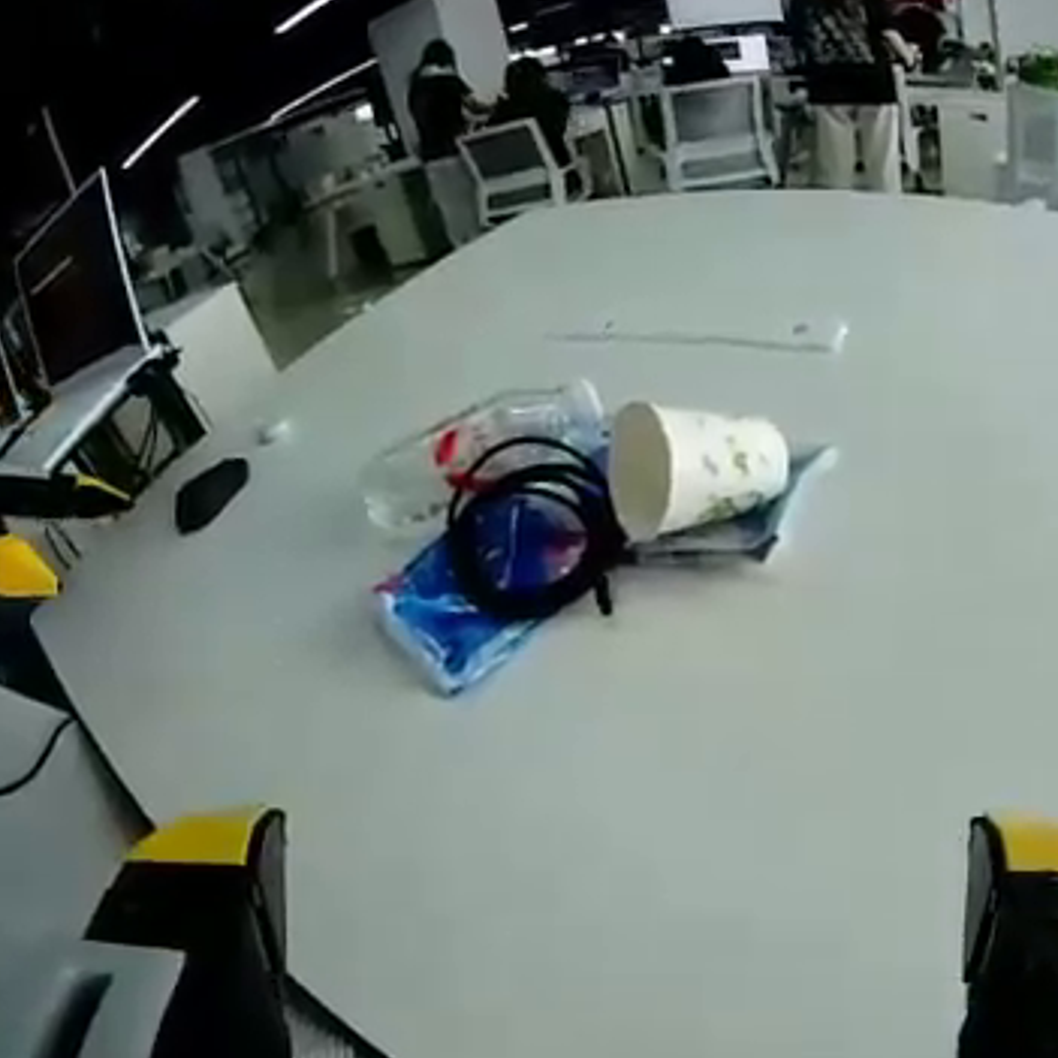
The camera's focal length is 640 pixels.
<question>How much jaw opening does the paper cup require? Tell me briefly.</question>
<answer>5.5 centimeters wide.</answer>
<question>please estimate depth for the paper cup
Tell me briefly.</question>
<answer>Maybe 30.2 centimeters.</answer>
